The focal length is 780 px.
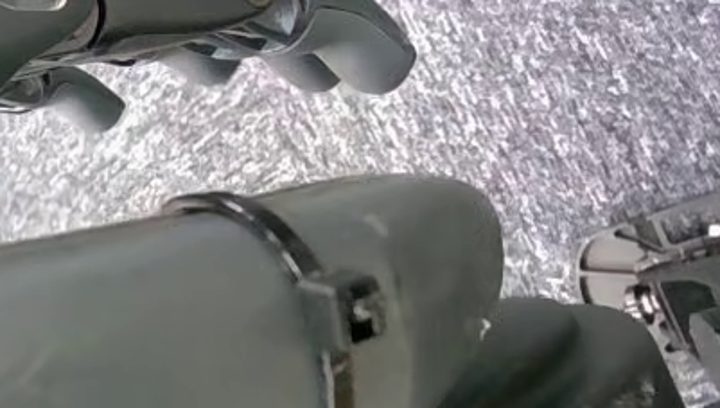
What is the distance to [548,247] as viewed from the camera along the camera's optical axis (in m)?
0.619

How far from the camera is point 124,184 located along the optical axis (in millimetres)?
842

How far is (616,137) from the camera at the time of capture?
0.582 metres

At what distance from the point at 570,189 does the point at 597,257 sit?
0.175 feet

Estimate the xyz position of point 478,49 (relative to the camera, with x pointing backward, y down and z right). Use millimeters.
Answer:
(-621, -114, 84)

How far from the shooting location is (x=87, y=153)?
2.833 feet

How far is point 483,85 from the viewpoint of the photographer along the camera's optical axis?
624 millimetres

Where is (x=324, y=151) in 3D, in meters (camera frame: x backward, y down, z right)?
(-0.706, -0.046, -0.034)

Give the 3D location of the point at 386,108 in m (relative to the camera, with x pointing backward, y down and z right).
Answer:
(-0.667, -0.077, 0.019)

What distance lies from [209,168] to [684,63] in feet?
1.388

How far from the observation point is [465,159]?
64.1cm

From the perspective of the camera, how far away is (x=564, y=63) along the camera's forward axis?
59.1 cm

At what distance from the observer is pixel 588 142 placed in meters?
0.593

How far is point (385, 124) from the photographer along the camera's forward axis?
671 mm
